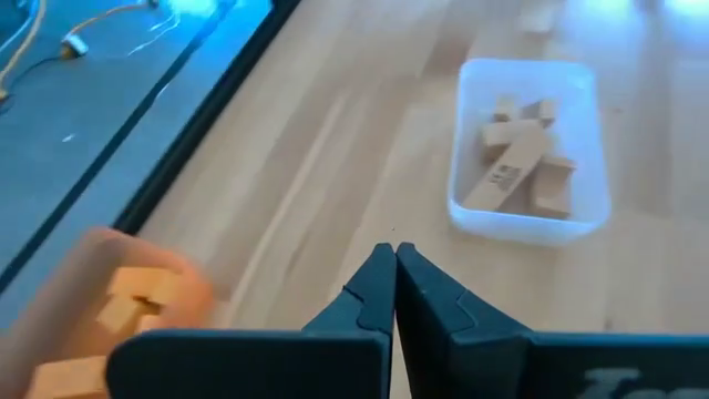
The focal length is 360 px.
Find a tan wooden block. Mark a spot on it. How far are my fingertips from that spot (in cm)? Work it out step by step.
Where the fingertips would meet: at (390, 265), depth ≈ 11.0 cm
Tan wooden block: at (517, 161), depth ≈ 35.5 cm
Ahead = object depth - fingertip depth = 35.5 - 11.0 = 24.5 cm
Right of the fingertips ≈ 14.9 cm
Down from the fingertips ≈ -6.1 cm
Total distance = √(ahead² + right² + down²) = √(24.5² + 14.9² + (-6.1)²) = 29.3 cm
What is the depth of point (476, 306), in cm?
6.8
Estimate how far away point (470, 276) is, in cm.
33.7
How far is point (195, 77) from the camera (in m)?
1.87
